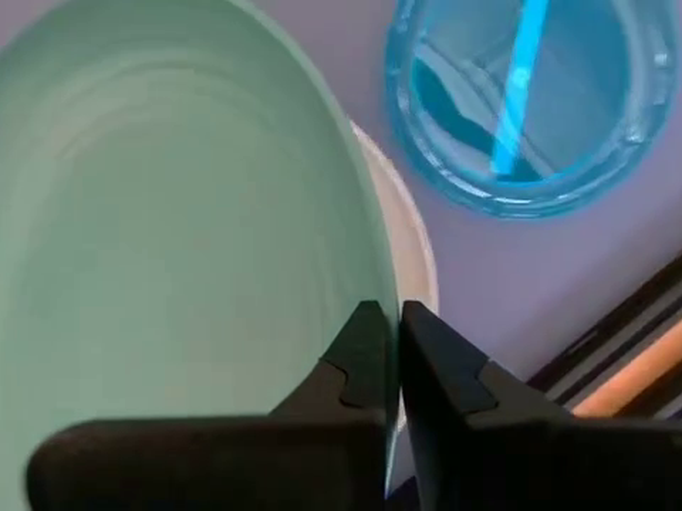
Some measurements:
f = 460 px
Range to the cream-white plate @ [412, 263]? No need to be exact.
0.26 m
Measure the straight-line distance from the cream-white plate @ [412, 263] to the spot at pixel [162, 295]. No need to be exact.
0.15 m
Give me the depth of the spot at pixel [553, 203]. No need to be exact.
0.25 m
Please determine whether the spot at pixel [181, 119] is closer to the camera than the spot at pixel [22, 375]. Reply YES or NO.
YES
What's the distance from my viewpoint to the teal plate @ [176, 242]? No need to be exact.
0.14 m
